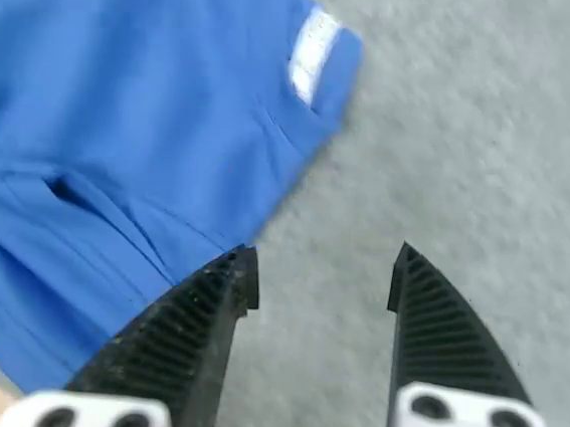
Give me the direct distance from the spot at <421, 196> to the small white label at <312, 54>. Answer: 10.3 cm.
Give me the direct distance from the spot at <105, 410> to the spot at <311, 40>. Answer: 20.5 cm.
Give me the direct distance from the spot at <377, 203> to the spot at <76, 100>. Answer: 16.0 cm.
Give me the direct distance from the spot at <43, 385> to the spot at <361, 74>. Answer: 21.5 cm.
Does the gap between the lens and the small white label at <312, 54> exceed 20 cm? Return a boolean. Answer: True
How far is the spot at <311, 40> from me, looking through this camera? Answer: 23.5 cm.
